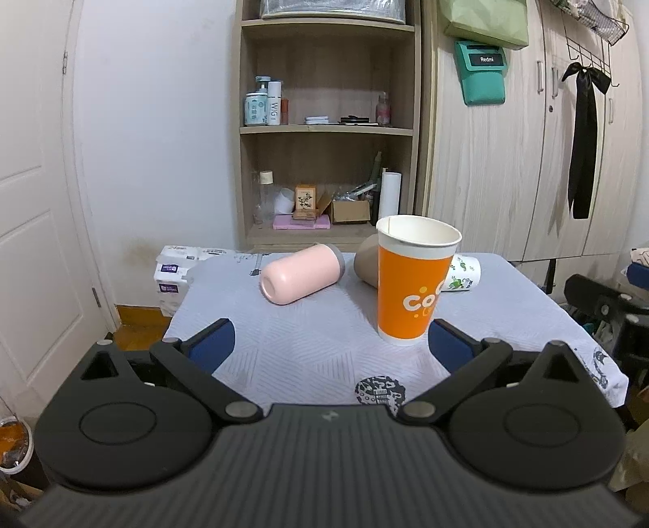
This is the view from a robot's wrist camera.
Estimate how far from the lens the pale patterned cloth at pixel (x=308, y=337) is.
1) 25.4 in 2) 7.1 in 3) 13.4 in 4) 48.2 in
3
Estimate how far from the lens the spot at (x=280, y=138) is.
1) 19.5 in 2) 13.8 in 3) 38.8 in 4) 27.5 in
3
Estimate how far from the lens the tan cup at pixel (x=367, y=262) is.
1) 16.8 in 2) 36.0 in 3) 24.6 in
1
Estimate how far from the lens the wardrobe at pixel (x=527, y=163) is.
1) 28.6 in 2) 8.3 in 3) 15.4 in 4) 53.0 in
1
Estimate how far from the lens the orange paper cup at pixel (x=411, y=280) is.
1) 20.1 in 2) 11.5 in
2
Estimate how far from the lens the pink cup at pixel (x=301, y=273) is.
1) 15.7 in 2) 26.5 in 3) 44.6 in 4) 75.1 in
1
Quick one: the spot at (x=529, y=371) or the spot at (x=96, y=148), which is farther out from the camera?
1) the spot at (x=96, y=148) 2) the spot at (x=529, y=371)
1
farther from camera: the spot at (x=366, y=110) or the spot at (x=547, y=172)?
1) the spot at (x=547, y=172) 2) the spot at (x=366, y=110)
2
